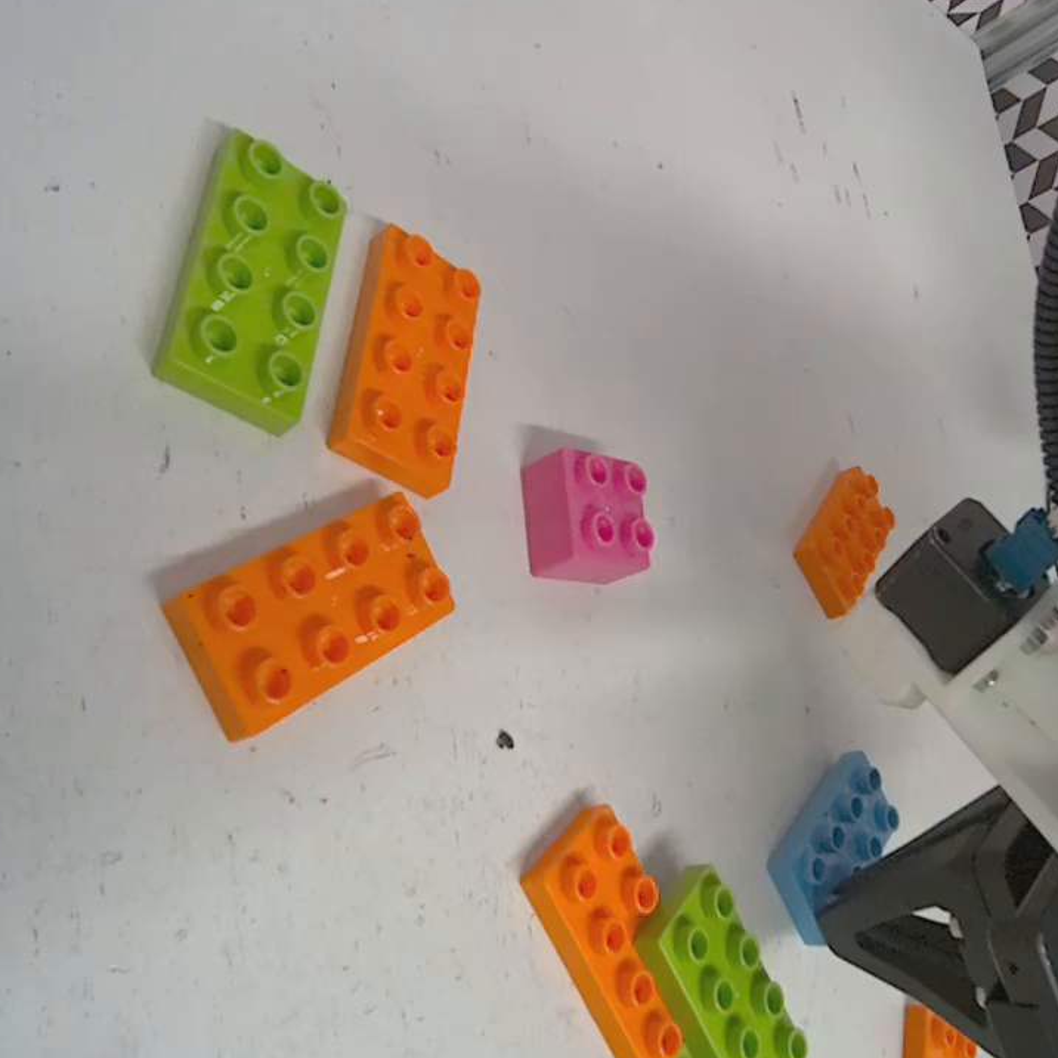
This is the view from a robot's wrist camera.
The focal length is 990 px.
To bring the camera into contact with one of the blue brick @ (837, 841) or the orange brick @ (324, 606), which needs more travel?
the blue brick

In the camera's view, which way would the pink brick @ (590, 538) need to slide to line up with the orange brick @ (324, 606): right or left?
left

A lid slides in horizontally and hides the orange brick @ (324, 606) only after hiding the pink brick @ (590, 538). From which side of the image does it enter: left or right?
right

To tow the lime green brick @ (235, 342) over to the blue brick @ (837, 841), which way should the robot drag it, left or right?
right

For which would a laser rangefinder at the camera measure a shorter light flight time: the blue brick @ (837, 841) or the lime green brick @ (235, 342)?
the lime green brick

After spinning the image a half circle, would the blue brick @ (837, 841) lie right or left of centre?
left

